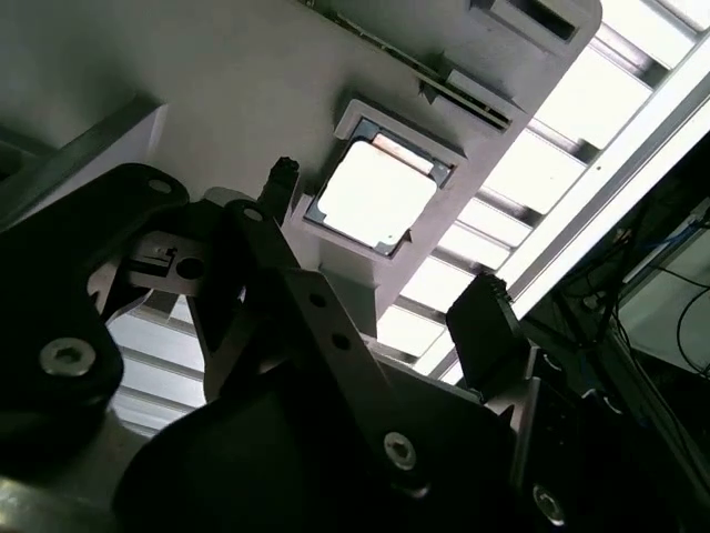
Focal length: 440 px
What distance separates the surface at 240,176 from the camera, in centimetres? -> 20.7cm
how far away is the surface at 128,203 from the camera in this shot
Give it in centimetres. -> 9.0cm
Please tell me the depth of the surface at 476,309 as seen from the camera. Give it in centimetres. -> 14.3cm
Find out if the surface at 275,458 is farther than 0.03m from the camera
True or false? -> True
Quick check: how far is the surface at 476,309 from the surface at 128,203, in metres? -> 0.104m
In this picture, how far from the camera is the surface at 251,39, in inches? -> 6.8in
